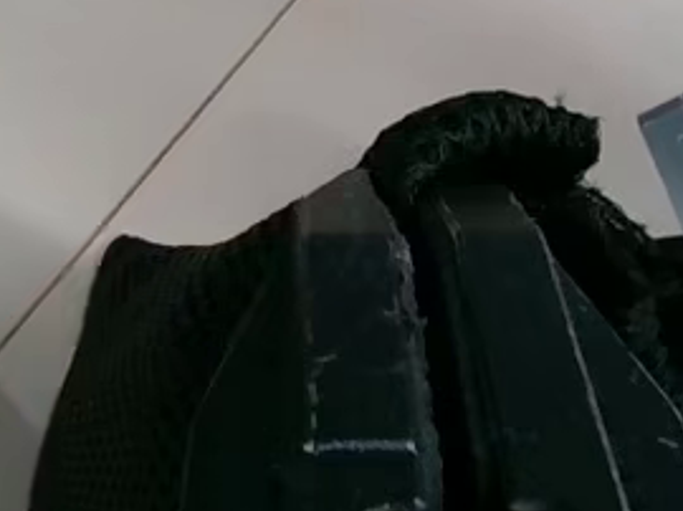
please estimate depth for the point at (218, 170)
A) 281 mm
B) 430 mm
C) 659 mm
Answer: A) 281 mm
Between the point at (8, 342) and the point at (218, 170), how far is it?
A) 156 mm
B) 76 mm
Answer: B) 76 mm
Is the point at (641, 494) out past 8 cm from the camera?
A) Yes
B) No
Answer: B) No
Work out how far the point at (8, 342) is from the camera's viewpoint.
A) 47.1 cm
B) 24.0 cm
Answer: B) 24.0 cm
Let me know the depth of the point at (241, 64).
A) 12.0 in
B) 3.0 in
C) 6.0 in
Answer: A) 12.0 in
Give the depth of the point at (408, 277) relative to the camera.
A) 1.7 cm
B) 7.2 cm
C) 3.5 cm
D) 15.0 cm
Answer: B) 7.2 cm
